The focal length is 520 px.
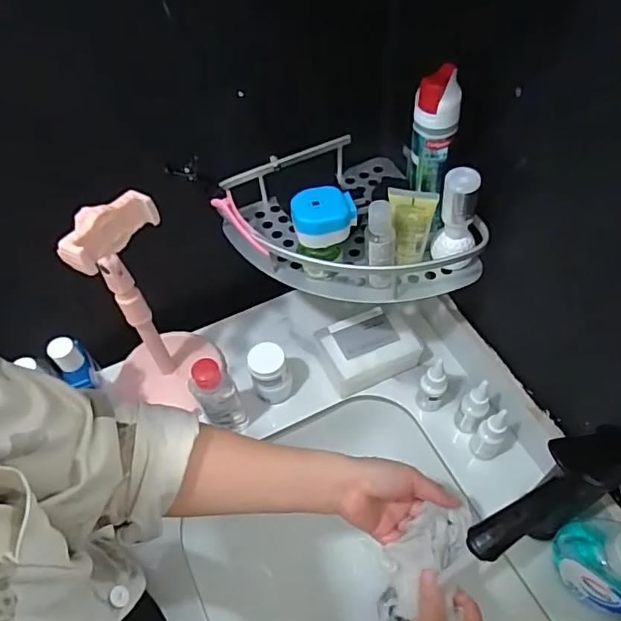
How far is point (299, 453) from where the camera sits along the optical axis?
0.442 meters

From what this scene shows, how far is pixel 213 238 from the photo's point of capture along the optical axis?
586 mm

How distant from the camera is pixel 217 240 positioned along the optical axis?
593 millimetres

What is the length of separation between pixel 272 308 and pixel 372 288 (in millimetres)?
213

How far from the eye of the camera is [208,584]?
545 millimetres

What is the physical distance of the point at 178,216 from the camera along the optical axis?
0.538m

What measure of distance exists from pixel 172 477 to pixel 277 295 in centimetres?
37.5

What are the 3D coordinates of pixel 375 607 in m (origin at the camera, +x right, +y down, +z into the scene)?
(0.077, 0.354, 0.585)

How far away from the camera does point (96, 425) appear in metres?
0.355

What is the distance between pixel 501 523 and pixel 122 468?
0.298 meters

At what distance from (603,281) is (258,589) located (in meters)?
0.473

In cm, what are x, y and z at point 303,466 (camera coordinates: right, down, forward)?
(-0.5, 13.4, 43.6)

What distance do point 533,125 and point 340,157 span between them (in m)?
0.244

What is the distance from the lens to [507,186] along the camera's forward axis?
46.0 cm

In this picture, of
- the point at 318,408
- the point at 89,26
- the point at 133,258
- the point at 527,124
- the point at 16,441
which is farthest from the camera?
the point at 318,408

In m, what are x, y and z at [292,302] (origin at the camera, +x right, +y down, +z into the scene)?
(-0.022, -0.009, 0.711)

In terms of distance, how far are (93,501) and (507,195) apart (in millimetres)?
405

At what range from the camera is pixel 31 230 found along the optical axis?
606 mm

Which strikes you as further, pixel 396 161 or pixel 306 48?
pixel 396 161

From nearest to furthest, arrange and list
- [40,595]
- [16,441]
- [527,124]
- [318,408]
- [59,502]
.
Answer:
[40,595] → [16,441] → [59,502] → [527,124] → [318,408]

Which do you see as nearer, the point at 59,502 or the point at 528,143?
the point at 59,502

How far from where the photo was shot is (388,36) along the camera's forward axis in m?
0.501
